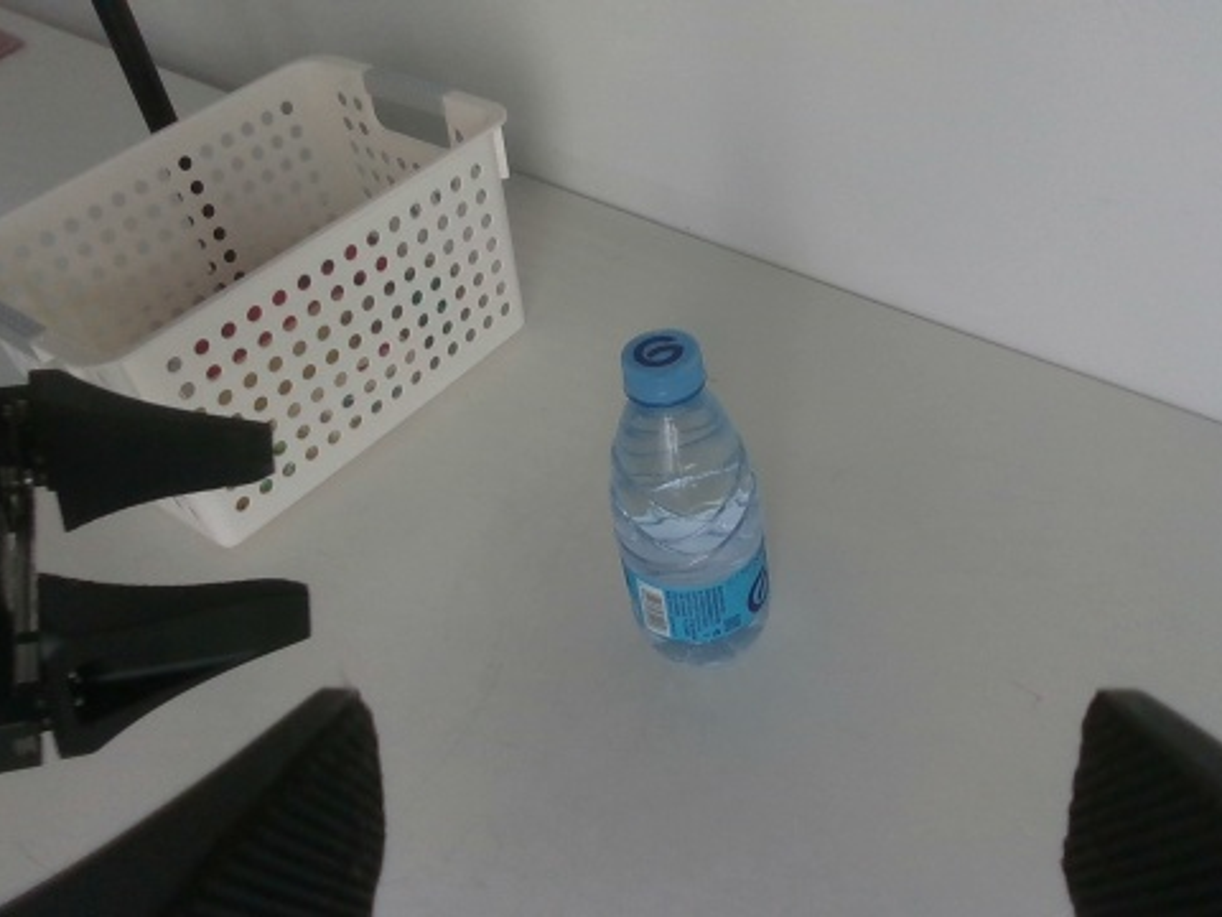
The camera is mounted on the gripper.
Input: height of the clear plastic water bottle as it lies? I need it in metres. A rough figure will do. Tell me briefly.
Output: The clear plastic water bottle stands 0.16m high.
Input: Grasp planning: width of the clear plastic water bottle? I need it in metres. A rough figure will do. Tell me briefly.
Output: Measured across, the clear plastic water bottle comes to 0.06m.
